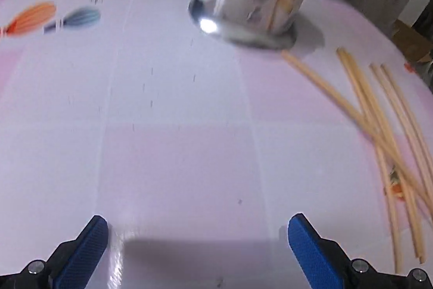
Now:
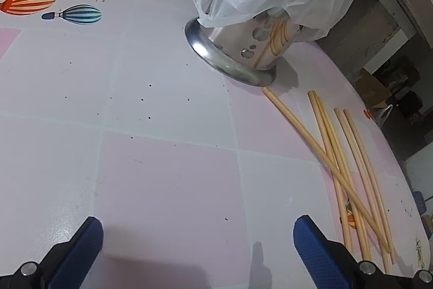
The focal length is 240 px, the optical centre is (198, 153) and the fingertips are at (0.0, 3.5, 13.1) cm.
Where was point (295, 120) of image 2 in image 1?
[323, 83]
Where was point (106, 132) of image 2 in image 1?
[108, 126]
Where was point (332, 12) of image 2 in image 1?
out of view
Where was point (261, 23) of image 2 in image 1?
out of view
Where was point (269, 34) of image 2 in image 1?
out of view
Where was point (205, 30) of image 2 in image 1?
[208, 4]
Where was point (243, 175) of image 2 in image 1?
[260, 149]
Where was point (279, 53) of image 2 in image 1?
[292, 11]
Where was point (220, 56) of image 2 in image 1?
[230, 28]
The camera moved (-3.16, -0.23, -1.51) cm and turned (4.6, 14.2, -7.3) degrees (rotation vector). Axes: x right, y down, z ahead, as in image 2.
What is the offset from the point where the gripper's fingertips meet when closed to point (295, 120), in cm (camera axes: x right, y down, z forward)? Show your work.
Same point in image 1: (323, 83)
Lens distortion: too large to triangulate
Depth ~ 22.7 cm
Right of the camera ~ 9.8 cm
Down from the camera ~ -3.3 cm
From the fingertips = (right, down, depth) - fingertips = (9.8, -3.3, 22.7) - (0.0, 3.5, 13.1) = (9.8, -6.8, 9.6) cm
Between the fingers? no
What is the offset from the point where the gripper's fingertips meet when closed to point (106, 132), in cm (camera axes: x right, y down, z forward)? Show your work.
Same point in image 1: (108, 126)
Lens distortion: small
Without the rotation = (108, 126) rotated by (-4.6, -14.2, 7.3) degrees = (37, 126)
Shift in x = 37 - 106 = -69 px
Pixels from centre = 37 - 198 = -161 px
Depth = (focal length * move right - pixels from centre * move ahead) / shift = (240 * (-3.16) - (-161) * (-1.51)) / (-69) = (-758.4 - 243.11) / (-69) = -1001.51 / (-69) = 14.5 cm
Right of the camera ~ -5.9 cm
Down from the camera ~ -1.4 cm
From the fingertips = (right, down, depth) - fingertips = (-5.9, -1.4, 14.5) - (0.0, 3.5, 13.1) = (-5.9, -4.9, 1.4) cm
Between the fingers? no
